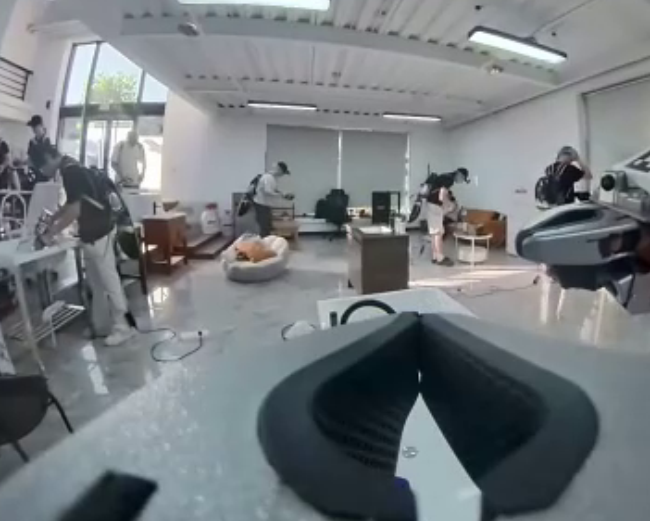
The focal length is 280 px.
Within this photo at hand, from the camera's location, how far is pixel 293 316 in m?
2.816

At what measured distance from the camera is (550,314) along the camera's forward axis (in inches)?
86.04

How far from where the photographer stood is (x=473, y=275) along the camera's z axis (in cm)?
343.4

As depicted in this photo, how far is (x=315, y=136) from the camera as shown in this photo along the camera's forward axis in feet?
16.735

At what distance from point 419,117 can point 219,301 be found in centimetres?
427.1

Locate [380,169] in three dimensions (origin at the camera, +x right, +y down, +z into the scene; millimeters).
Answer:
(1015, -1716, 5106)

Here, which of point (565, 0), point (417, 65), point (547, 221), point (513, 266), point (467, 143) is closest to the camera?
point (547, 221)

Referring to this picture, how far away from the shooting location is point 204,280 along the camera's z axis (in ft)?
12.420

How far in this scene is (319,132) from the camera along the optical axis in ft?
16.620

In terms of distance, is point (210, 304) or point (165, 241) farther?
point (165, 241)

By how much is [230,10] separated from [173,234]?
2.921 meters

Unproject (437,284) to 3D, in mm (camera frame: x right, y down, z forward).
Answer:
(1339, 340, 3289)

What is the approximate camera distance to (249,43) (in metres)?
2.821

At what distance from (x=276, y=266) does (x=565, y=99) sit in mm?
4782

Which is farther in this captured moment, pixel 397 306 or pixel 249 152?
pixel 249 152

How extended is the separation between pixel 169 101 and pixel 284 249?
4.189 m

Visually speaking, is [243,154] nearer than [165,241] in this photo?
No

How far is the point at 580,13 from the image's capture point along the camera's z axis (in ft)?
3.747

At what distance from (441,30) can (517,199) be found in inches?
125.80

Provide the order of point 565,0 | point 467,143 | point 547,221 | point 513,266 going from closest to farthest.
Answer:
point 547,221, point 565,0, point 513,266, point 467,143

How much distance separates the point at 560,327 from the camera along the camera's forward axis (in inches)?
77.50

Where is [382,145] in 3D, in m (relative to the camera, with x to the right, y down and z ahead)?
(1.026, -2.170, 4.964)

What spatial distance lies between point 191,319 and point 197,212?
3.780 metres
